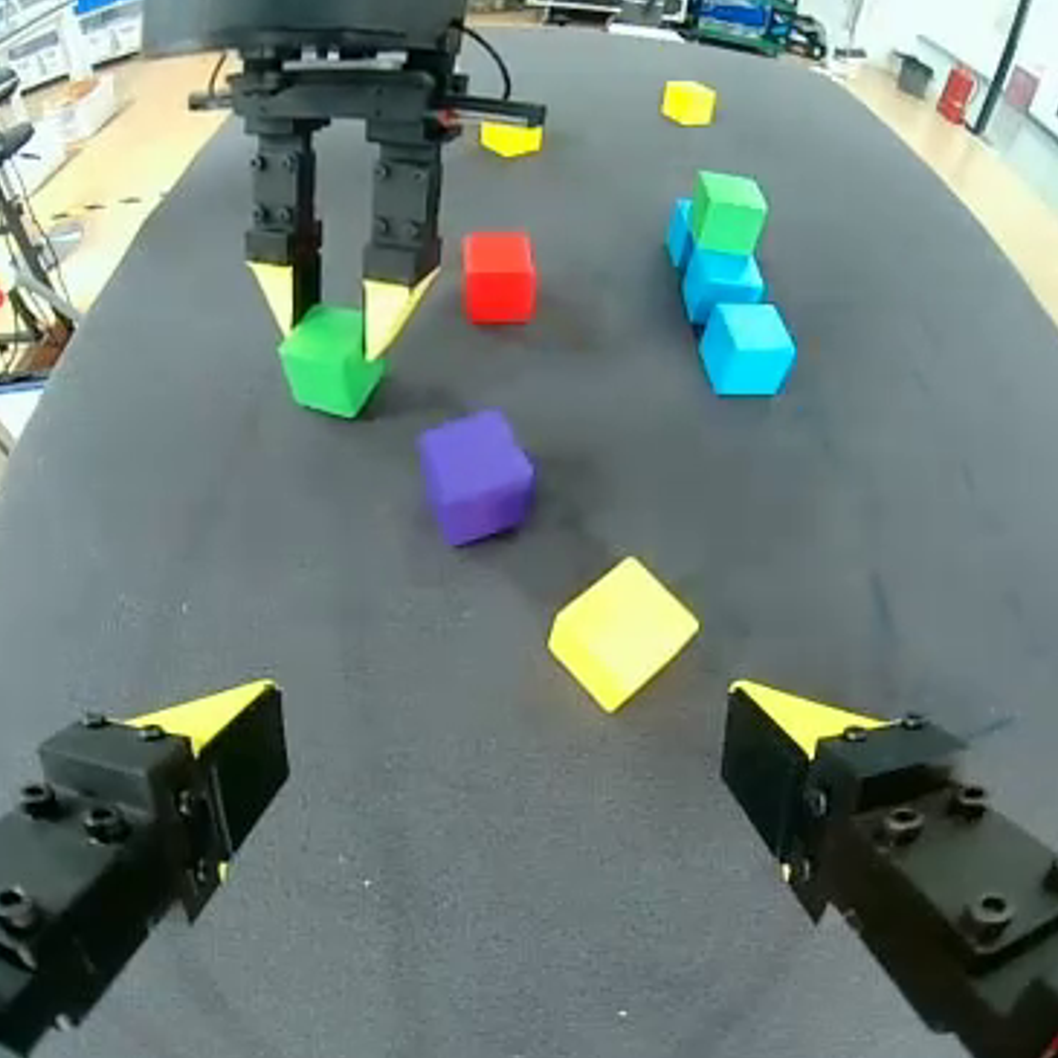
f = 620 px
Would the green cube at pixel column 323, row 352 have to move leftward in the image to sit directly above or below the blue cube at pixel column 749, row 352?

no

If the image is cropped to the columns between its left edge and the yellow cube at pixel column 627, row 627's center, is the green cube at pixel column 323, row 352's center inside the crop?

yes

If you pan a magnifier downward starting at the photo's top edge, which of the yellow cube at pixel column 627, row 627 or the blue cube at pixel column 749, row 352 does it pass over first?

the blue cube

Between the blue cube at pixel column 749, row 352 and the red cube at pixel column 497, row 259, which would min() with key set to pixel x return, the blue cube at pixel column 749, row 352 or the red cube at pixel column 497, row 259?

the red cube

